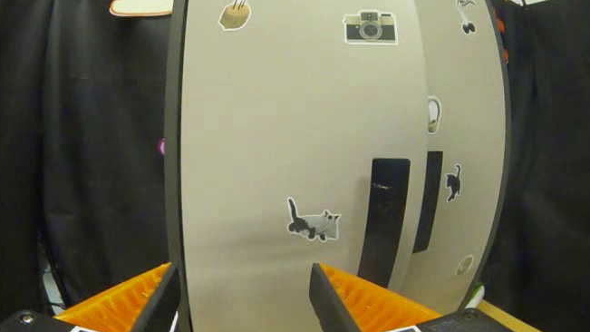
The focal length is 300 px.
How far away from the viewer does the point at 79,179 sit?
561mm

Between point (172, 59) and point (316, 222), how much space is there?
0.822 ft

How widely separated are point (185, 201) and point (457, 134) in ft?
1.094

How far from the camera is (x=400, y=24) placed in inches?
9.27

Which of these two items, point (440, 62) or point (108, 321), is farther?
point (440, 62)

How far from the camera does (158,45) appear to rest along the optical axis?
570 millimetres

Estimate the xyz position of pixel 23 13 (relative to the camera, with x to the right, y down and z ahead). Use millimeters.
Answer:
(-575, -370, 325)

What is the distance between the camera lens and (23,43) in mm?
355

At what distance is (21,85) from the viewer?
1.247 ft

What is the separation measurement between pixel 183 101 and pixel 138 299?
0.769 feet

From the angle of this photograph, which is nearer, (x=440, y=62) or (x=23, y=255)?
(x=440, y=62)

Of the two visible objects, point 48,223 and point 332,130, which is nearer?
point 332,130

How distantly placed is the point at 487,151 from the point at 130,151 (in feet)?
2.336

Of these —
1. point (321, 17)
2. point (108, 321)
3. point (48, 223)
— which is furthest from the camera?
point (48, 223)

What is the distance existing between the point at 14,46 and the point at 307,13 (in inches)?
23.64

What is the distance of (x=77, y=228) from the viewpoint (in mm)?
554

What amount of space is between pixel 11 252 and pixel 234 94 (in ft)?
1.958

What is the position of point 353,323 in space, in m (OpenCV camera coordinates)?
(0.025, 0.068, 0.094)

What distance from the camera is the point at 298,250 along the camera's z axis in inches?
11.35

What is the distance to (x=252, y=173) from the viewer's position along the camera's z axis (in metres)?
0.280

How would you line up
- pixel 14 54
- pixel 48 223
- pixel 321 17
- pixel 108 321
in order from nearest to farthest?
pixel 108 321 < pixel 321 17 < pixel 14 54 < pixel 48 223

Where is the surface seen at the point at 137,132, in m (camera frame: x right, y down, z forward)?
(-0.369, -0.084, 0.604)

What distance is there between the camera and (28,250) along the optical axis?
41.2 centimetres
